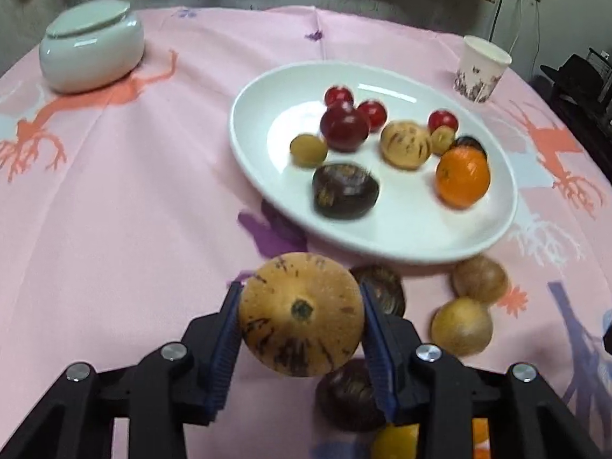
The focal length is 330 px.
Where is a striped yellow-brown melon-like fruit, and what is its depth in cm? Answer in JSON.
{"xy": [301, 316], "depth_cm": 9.2}
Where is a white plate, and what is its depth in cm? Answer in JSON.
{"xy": [408, 226], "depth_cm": 23.6}
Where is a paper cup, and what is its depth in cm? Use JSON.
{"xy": [483, 63], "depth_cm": 34.5}
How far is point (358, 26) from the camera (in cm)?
50.7
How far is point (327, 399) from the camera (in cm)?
14.2
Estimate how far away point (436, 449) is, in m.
0.046
